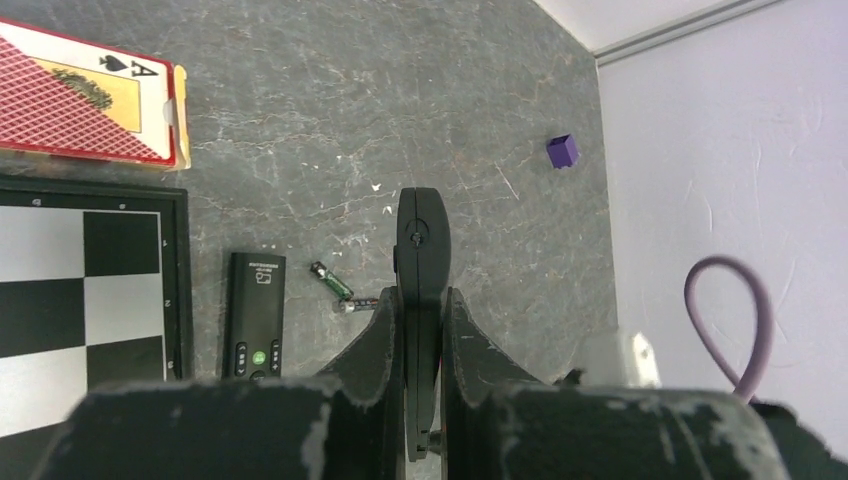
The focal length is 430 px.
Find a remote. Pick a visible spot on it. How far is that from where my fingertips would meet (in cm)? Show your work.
Where the fingertips would meet: at (425, 295), depth ≈ 14.9 cm
Remote: at (257, 269), depth ≈ 29.8 cm
Forward = object depth − fingertip depth = 29.8 − 14.9 = 14.9 cm
Right of the fingertips ≈ -11.8 cm
Down from the fingertips ≈ 0.1 cm
Straight-line distance = √(forward² + right² + down²) = √(14.9² + (-11.8)² + 0.1²) = 19.0 cm
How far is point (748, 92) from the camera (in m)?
0.737
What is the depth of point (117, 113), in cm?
24.0
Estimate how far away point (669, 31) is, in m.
0.811
